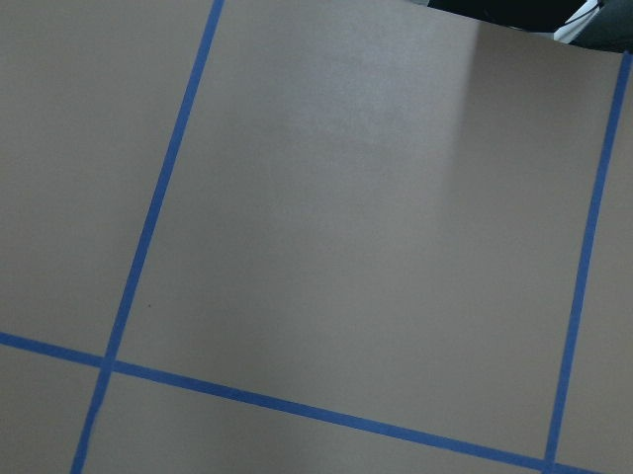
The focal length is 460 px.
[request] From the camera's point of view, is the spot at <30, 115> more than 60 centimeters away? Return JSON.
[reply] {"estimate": false}
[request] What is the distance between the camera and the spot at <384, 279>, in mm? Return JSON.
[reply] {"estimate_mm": 417}
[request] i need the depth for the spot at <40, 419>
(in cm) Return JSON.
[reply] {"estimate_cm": 39.0}
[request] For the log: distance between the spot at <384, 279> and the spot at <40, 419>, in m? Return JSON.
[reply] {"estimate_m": 0.322}
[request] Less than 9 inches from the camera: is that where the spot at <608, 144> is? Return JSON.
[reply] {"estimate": false}
